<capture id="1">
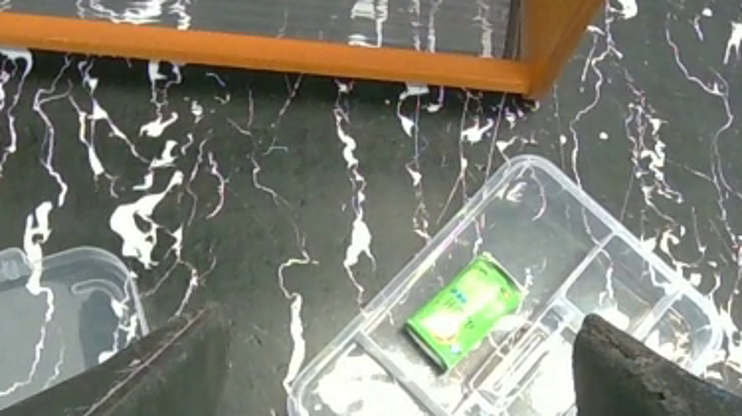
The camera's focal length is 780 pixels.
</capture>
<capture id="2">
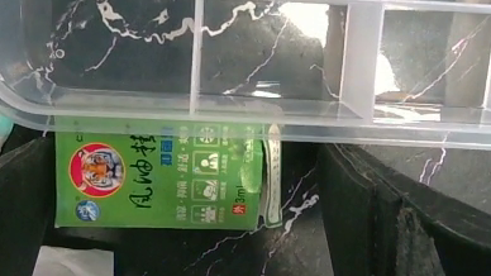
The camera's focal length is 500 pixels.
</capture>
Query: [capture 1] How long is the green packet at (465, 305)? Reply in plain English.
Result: Roughly 6.2 centimeters.
